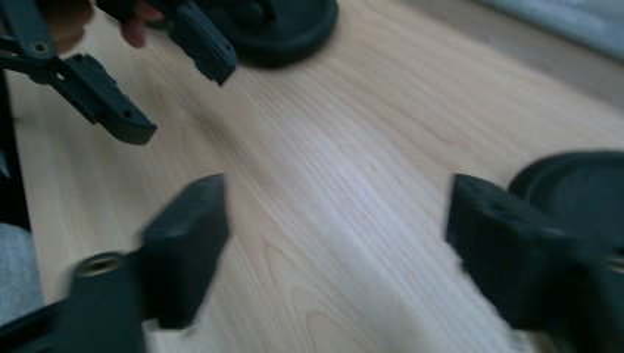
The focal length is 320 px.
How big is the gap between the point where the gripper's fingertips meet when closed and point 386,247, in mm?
76

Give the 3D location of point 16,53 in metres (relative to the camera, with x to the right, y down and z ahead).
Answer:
(-0.114, -0.047, 0.123)

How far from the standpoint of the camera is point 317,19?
262 mm

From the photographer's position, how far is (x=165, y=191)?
219mm

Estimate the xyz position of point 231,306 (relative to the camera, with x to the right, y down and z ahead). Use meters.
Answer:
(-0.043, 0.070, 0.171)

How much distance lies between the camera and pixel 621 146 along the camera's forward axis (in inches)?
7.13

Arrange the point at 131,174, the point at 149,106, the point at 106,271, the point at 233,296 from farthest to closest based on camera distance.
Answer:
the point at 149,106, the point at 131,174, the point at 233,296, the point at 106,271

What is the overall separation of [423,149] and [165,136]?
189mm

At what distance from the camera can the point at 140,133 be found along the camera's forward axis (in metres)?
0.140

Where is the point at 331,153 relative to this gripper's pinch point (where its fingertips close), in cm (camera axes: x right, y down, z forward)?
(0.5, -2.1, 10.0)

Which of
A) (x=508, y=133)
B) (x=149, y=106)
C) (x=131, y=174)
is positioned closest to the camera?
(x=508, y=133)

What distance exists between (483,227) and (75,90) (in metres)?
0.153

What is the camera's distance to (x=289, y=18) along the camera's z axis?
269 millimetres

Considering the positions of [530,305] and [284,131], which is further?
[284,131]

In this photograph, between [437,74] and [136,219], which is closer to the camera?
[136,219]

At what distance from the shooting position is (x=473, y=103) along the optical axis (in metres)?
0.214

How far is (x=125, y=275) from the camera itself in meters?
0.063

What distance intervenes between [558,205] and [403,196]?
73 millimetres

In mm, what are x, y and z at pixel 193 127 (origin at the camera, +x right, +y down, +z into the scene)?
(-91, -38, 247)

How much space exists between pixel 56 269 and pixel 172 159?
9.9cm

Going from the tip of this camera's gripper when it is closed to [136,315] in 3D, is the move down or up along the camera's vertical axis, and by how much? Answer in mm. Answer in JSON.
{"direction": "down", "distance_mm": 17}

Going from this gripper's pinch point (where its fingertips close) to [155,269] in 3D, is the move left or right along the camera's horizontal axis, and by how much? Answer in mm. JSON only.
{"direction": "left", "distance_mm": 42}

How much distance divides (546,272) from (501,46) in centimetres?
23.0

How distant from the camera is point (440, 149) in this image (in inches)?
7.89

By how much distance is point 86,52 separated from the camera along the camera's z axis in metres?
0.331

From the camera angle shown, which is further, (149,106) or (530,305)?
(149,106)
